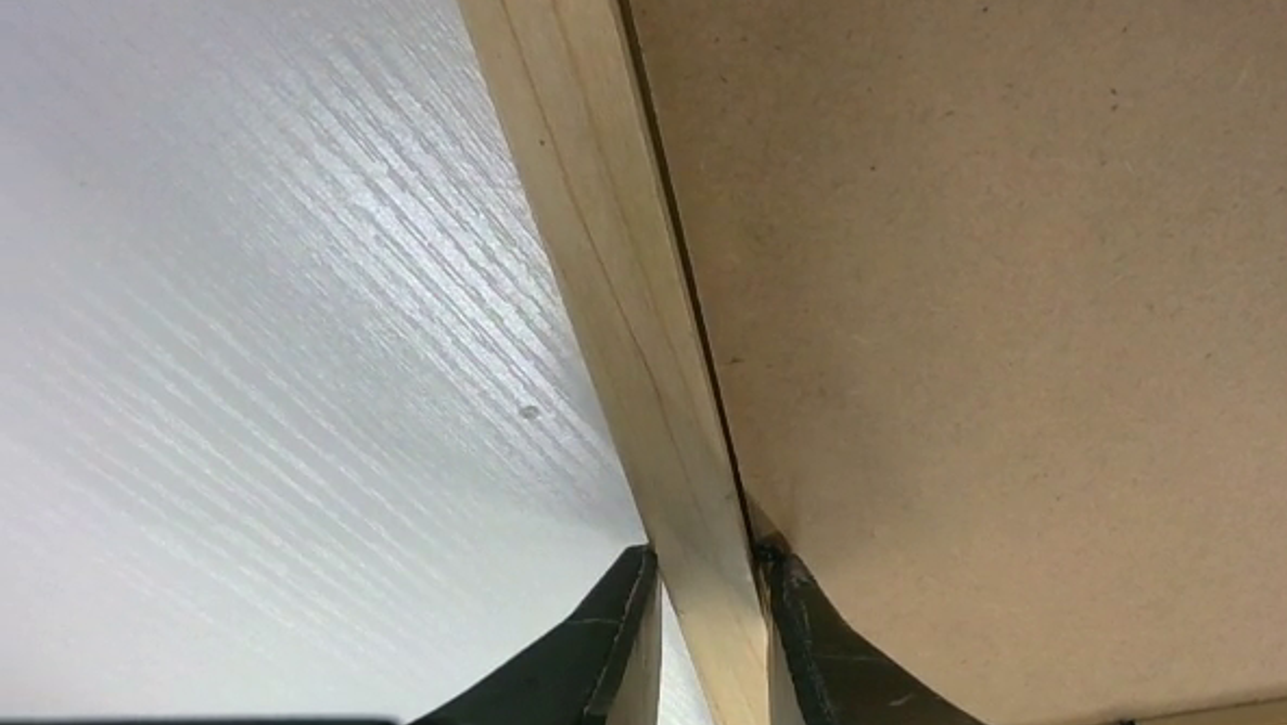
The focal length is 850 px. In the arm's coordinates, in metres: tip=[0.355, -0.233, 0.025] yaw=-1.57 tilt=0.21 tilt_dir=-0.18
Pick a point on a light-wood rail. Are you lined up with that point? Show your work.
Light-wood rail: pixel (641, 318)
Going straight down, the gripper lands at: (711, 577)
Offset right in the picture ~ -0.009 m
Offset up in the picture ~ 0.054 m
Picture right, in the arm's axes = (cos(yaw), sin(yaw)) = (cos(-1.57), sin(-1.57)) = (0.001, -1.000)
Picture up, in the arm's axes = (-sin(yaw), cos(yaw)) = (1.000, 0.001)
Move = offset right * picture right + offset up * picture up = -0.009 * (0.001, -1.000) + 0.054 * (1.000, 0.001) = (0.054, 0.009) m
Goal = tip + move = (0.355, -0.233) + (0.054, 0.009) = (0.409, -0.224) m
Distance to move = sqrt(0.054**2 + 0.009**2) = 0.055 m
Lined up (within 0.02 m)? 0.055 >= 0.02, so no
